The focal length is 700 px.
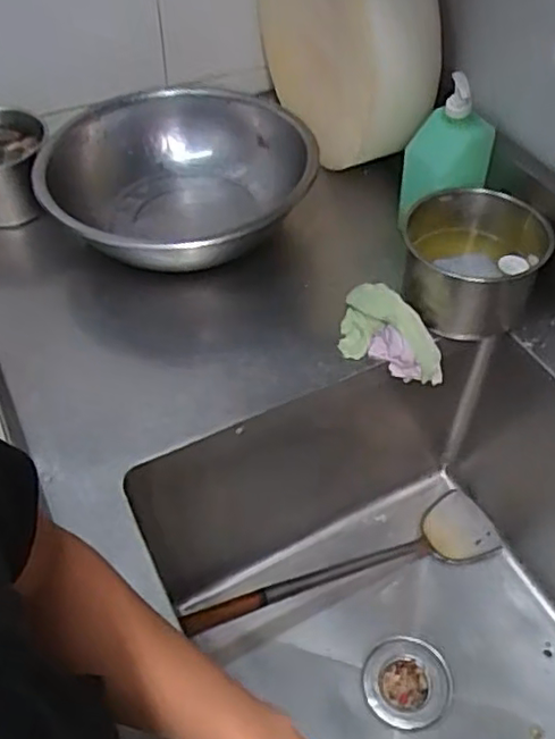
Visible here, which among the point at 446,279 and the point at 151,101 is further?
the point at 151,101

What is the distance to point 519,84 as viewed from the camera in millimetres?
1335

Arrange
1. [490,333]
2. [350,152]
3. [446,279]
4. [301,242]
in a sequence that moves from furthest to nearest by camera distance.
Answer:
[350,152]
[301,242]
[490,333]
[446,279]

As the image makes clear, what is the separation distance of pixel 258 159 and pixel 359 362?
0.39 metres

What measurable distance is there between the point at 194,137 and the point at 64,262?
10.66 inches

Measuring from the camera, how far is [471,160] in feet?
2.92

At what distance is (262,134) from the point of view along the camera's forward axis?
104.2 centimetres

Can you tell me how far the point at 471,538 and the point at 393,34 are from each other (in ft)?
2.54

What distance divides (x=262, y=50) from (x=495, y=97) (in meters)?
0.51

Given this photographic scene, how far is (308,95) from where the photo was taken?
3.955 ft

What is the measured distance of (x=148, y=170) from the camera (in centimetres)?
110.3

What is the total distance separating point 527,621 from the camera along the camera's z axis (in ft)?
3.30

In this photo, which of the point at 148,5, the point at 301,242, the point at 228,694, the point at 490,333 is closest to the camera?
the point at 228,694

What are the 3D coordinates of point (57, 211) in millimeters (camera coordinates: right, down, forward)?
(-278, -199, 891)

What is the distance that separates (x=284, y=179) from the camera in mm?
1040

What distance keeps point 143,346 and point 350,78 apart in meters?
0.56

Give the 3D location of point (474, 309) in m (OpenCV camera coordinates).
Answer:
(0.244, -0.074, 0.862)

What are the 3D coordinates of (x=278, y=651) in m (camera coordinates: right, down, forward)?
(0.002, 0.393, 0.979)

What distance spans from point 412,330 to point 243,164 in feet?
1.29

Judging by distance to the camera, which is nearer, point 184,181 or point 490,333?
point 490,333

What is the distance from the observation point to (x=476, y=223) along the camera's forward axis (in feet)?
3.04

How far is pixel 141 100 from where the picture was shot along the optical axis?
105.4 centimetres

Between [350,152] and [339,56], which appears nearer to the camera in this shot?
[339,56]
